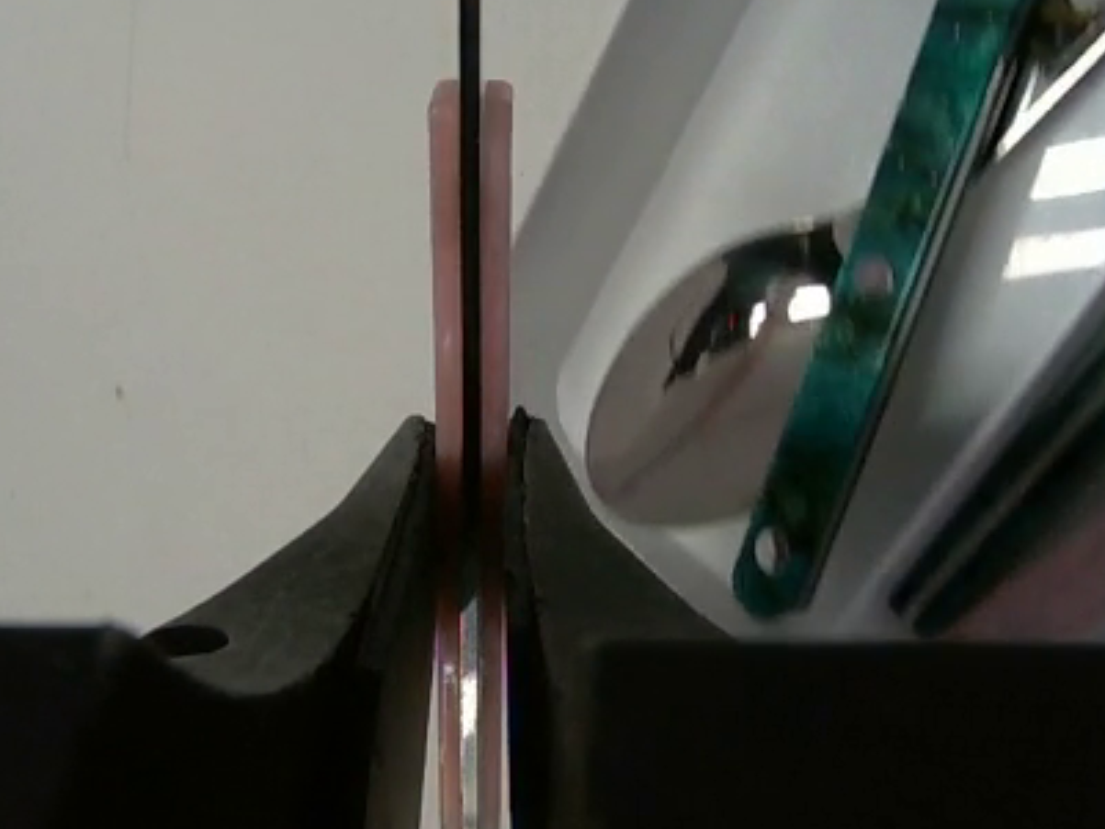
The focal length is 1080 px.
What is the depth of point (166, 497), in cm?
32.7
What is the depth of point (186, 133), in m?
0.30
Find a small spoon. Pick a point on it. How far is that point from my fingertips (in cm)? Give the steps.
Where the fingertips would meet: at (478, 445), depth ≈ 14.9 cm
Small spoon: at (693, 406), depth ≈ 18.6 cm
Ahead = object depth - fingertip depth = 18.6 - 14.9 = 3.7 cm
Right of the fingertips ≈ 3.5 cm
Down from the fingertips ≈ -0.3 cm
Straight-line distance = √(ahead² + right² + down²) = √(3.7² + 3.5² + (-0.3)²) = 5.1 cm
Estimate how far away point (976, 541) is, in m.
0.17
